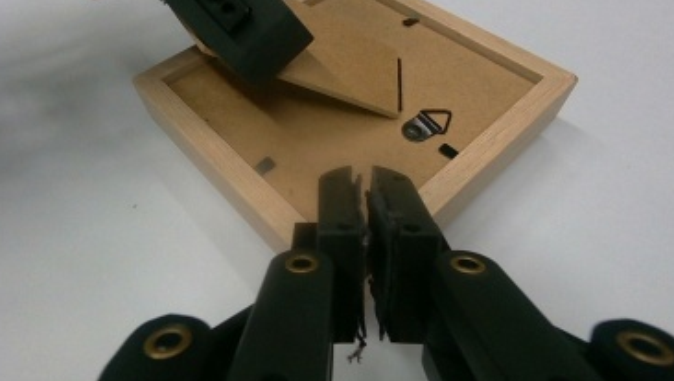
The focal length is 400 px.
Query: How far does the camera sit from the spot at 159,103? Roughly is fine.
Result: 14 cm
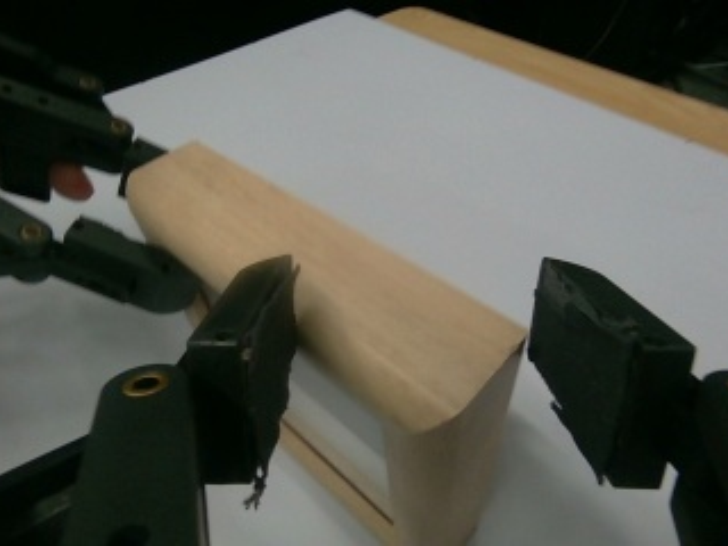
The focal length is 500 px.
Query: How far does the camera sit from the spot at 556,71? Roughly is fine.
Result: 47 cm
